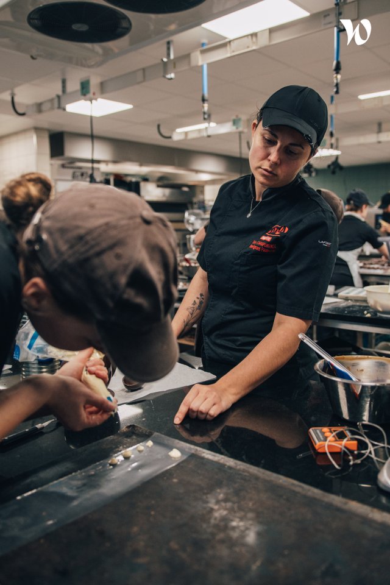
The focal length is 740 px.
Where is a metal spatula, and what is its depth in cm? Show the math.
Location: (329, 359)
Edge pixels: (298, 333), (359, 381)
Size in the image = √((359 - 298)² + (381 - 333)²) = 78 px
Physical size ≈ 16.5 cm
Distance = focal length × physical size / size in the image = 740 × 16.5 / 78 = 156.5 cm
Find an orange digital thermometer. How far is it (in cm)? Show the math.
Location: (332, 439)
Edge pixels: (309, 436), (357, 442)
Size in the image = √((357 - 309)² + (442 - 436)²) = 48 px
Physical size ≈ 9.5 cm
Distance = focal length × physical size / size in the image = 740 × 9.5 / 48 = 146.5 cm
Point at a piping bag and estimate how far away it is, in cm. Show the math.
Location: (96, 381)
Edge pixels: (91, 354), (113, 415)
Size in the image = √((113 - 91)² + (415 - 354)²) = 65 px
Physical size ≈ 14.1 cm
Distance = focal length × physical size / size in the image = 740 × 14.1 / 65 = 160.5 cm
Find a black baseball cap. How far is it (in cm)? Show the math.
Location: (297, 112)
Edge pixels: (268, 99), (327, 125)
Size in the image = √((327 - 268)² + (125 - 99)²) = 64 px
Physical size ≈ 16.2 cm
Distance = focal length × physical size / size in the image = 740 × 16.2 / 64 = 187.3 cm
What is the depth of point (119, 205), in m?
1.136
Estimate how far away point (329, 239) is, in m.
1.828
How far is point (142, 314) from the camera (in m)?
1.154
